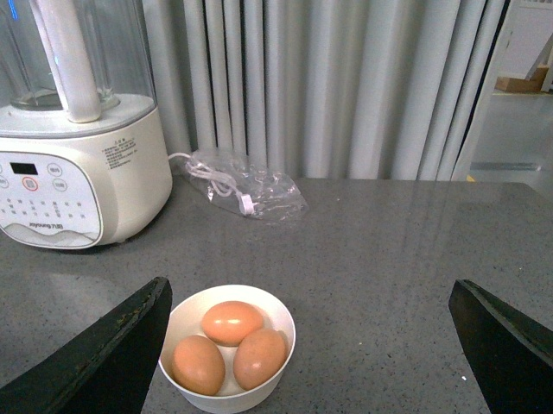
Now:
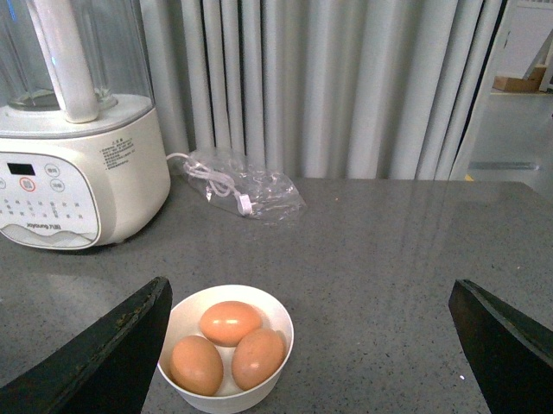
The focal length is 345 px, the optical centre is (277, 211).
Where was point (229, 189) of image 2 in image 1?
[231, 189]
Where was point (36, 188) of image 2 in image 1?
[39, 187]
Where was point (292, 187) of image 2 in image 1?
[294, 187]
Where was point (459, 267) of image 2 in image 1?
[461, 268]
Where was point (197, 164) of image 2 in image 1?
[199, 164]
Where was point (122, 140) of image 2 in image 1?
[124, 139]
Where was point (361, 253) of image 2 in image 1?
[363, 253]
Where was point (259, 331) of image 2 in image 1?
[261, 331]
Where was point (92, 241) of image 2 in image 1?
[94, 240]
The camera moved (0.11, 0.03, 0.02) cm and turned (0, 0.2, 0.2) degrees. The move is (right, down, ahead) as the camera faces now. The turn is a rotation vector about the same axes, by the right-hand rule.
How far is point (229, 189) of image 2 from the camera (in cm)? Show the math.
Match in image 1: (231, 189)
Lens distortion: small
Without the rotation = (231, 189) rotated by (0, -0.2, -0.2) degrees = (230, 189)
Shift in x = 230 - 229 = 1 px, too small to triangulate
Estimated depth ~ 58.4 cm
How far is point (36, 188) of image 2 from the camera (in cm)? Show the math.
Match in image 1: (39, 187)
Lens distortion: small
Without the rotation = (39, 187) rotated by (0, -0.2, -0.2) degrees = (37, 188)
Shift in x = 37 - 36 = 1 px, too small to triangulate
Estimated depth ~ 39.6 cm
